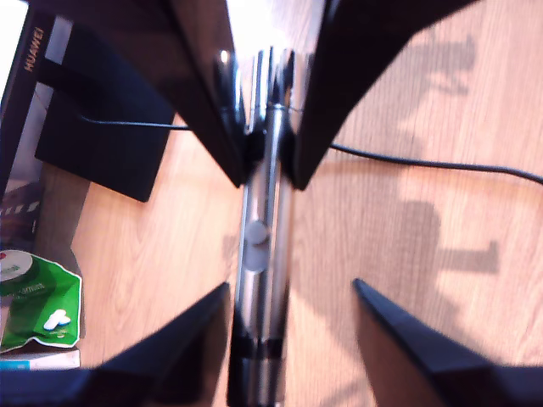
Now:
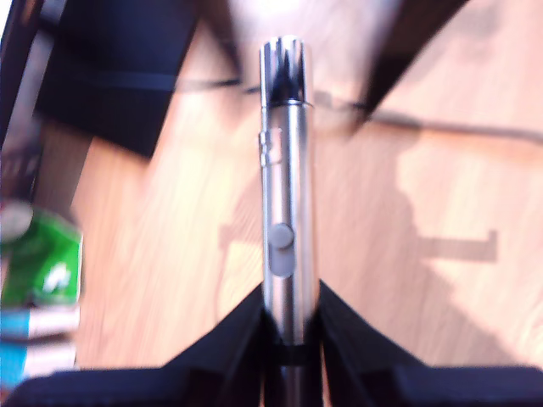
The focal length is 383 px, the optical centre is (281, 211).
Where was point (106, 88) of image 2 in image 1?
[104, 132]
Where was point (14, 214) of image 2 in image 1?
[14, 259]
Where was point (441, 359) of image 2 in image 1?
hidden
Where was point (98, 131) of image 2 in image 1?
[95, 173]
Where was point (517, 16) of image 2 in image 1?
[492, 57]
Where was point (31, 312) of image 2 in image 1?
[31, 356]
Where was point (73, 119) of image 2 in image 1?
[72, 162]
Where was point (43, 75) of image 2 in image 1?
[43, 121]
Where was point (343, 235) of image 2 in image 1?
[336, 269]
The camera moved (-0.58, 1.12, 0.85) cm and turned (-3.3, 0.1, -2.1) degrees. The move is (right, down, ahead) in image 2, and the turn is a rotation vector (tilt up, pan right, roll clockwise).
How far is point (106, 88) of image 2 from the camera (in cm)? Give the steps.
Match in image 1: (104, 132)
Lens distortion: small
Without the rotation = (104, 132) rotated by (3.3, -0.1, 2.1) degrees = (104, 102)
Shift in y = 102 - 88 = 14 px
Pixels from centre = 102 - 211 = -109 px
Depth = (focal length * move down - pixels from centre * move ahead) / shift = (383 * 1.12 - (-109) * 0.85) / 14 = (428.96 - (-92.65)) / 14 = 521.61 / 14 = 37.3 cm
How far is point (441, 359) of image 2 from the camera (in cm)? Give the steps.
Match in image 1: hidden, so can't triangulate
Depth by eye ~ 24.8 cm
